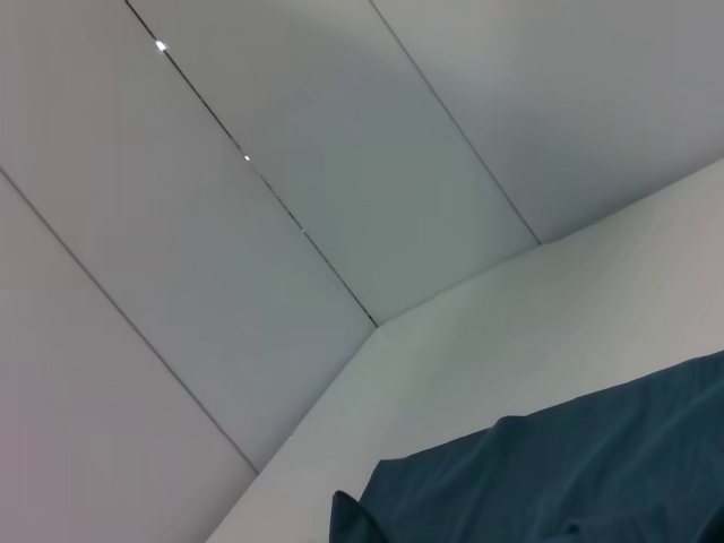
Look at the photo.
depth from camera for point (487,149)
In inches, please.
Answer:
42.2
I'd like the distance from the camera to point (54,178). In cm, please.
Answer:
99.9
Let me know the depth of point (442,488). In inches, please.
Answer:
24.6
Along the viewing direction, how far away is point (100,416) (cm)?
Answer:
94.8
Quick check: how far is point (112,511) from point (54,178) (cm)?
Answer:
47.6
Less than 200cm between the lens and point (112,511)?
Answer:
yes
